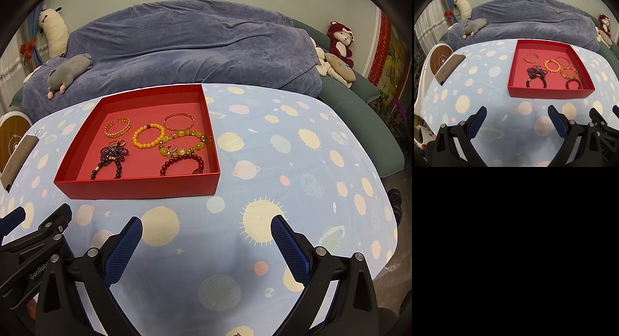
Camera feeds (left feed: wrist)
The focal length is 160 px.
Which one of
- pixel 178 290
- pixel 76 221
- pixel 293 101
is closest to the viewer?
pixel 178 290

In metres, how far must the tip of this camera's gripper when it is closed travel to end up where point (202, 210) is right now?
0.08

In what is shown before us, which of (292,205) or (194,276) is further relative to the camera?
(292,205)

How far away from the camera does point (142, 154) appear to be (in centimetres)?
25.3

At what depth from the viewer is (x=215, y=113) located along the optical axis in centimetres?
32.9

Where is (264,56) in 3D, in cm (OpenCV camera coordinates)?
(38.9, -78.1, 80.5)

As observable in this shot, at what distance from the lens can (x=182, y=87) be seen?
0.31m

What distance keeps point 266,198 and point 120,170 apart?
0.23 m

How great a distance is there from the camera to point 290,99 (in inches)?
16.29

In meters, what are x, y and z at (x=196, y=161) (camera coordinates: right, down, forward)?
(-0.016, -0.019, 0.247)

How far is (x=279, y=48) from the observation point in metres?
0.82

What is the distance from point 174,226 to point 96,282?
0.15 meters

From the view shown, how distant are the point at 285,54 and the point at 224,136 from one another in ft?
3.58

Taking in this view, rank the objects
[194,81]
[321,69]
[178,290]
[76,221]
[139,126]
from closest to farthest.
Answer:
[178,290], [76,221], [139,126], [194,81], [321,69]

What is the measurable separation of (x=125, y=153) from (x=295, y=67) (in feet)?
3.77

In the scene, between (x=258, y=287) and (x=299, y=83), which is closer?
(x=258, y=287)

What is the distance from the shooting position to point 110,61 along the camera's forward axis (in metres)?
0.86

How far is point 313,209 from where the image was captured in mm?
208

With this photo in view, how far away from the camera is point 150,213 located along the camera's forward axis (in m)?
0.20

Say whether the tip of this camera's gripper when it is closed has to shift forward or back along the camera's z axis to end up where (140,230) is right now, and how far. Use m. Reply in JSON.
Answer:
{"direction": "back", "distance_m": 0.030}

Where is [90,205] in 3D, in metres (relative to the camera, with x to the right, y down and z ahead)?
(-0.177, 0.048, 0.192)

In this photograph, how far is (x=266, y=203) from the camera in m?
0.21

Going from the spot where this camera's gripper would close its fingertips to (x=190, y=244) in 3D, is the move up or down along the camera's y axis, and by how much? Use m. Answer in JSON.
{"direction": "down", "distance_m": 0.048}

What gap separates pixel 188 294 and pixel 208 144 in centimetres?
20.4

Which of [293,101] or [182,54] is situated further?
[182,54]

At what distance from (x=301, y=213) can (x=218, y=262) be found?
0.460 feet

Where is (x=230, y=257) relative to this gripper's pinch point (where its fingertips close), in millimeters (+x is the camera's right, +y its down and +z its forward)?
(27, 62, 41)
